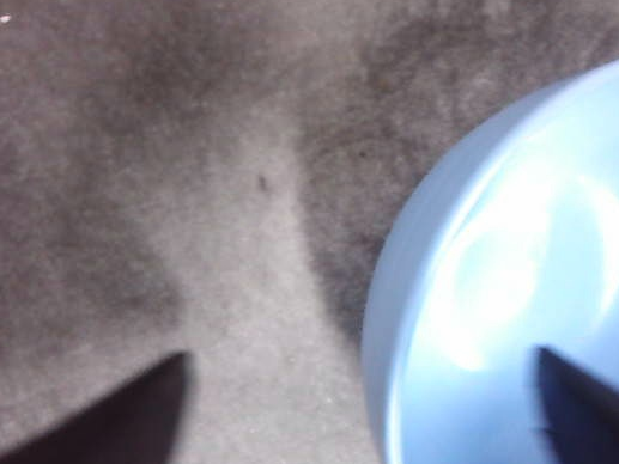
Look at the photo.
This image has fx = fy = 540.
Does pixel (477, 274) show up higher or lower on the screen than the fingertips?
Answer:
In the camera image, pixel (477, 274) appears higher than the fingertips.
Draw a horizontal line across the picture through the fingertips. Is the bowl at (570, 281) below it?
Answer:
No.
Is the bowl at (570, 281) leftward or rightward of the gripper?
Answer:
Confirmed: right.
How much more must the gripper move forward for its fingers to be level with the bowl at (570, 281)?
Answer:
Looks like 0.055 m.
